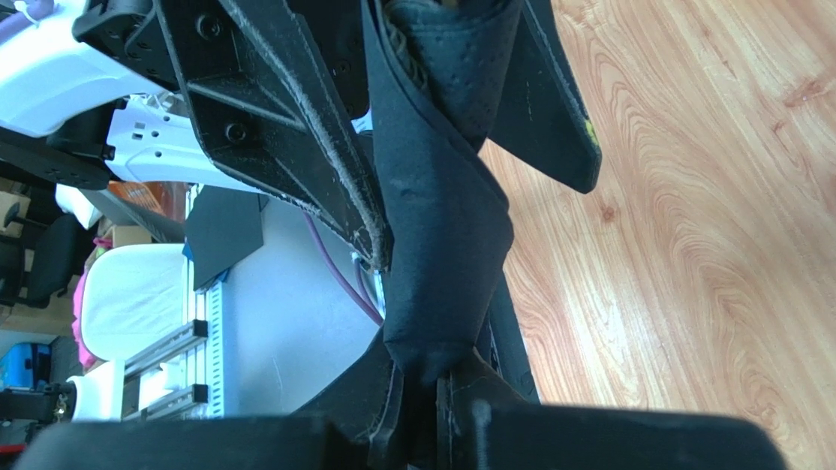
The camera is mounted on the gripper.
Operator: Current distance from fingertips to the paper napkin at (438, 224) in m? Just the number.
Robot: 0.061
